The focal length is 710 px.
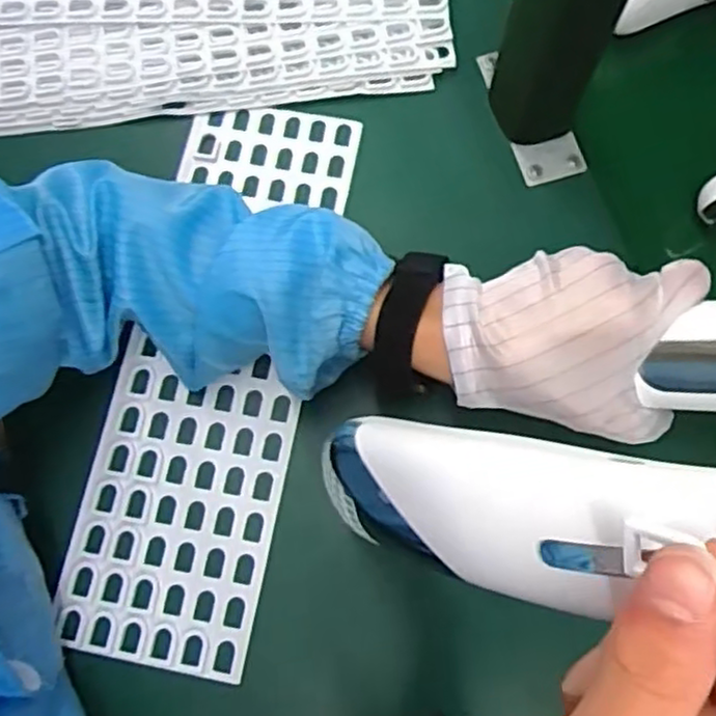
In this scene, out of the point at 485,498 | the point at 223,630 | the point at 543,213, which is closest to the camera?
the point at 485,498

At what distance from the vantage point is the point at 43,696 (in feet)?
1.066

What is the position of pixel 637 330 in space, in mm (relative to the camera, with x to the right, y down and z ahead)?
(124, -12, 318)

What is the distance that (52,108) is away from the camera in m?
0.466

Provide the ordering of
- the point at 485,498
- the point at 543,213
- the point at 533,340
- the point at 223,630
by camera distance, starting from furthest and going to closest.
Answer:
the point at 543,213 > the point at 223,630 > the point at 533,340 > the point at 485,498

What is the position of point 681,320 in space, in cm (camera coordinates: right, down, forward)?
(14.7, -1.7, 32.5)

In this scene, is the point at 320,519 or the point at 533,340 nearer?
the point at 533,340

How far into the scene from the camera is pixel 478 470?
0.219m

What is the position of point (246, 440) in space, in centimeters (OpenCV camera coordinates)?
(-6.4, 4.8, 41.3)

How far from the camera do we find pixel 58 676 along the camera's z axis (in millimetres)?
351

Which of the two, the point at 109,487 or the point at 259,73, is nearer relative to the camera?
the point at 109,487

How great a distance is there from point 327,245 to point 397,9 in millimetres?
212

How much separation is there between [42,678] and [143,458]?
12.2 cm

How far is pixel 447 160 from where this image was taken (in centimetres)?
46.3

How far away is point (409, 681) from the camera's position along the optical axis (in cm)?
38.9

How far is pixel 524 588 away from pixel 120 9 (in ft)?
1.467

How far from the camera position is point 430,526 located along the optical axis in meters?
0.233

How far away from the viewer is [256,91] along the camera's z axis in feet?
1.532

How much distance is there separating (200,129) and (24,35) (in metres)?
0.135

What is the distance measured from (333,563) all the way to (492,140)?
281 millimetres

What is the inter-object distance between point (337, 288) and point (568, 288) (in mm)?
108

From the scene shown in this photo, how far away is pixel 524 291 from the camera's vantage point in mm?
339
